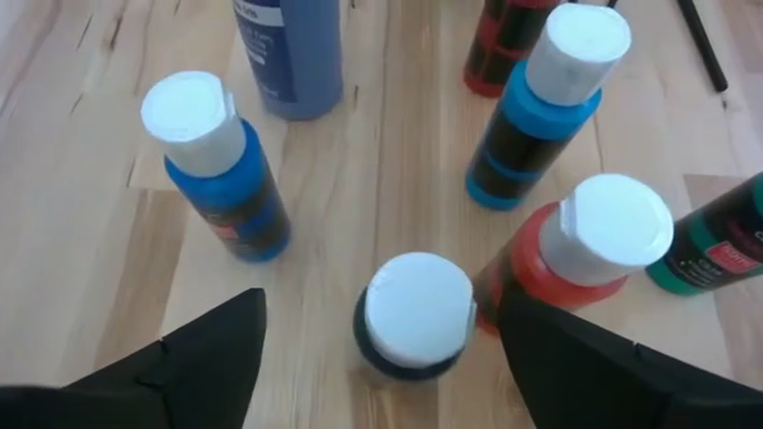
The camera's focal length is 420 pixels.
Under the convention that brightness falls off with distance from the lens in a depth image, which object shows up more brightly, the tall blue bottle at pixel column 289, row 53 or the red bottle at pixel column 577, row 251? the red bottle
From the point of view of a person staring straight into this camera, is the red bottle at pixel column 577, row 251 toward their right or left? left
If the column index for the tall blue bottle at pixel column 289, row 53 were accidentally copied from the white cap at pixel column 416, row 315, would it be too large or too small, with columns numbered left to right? too large
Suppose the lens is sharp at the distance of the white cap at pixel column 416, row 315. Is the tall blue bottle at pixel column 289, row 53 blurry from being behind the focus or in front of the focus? behind the focus
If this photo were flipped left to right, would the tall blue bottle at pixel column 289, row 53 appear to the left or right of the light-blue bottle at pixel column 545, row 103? right
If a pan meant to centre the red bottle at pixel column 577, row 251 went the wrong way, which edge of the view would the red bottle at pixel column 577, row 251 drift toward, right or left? right
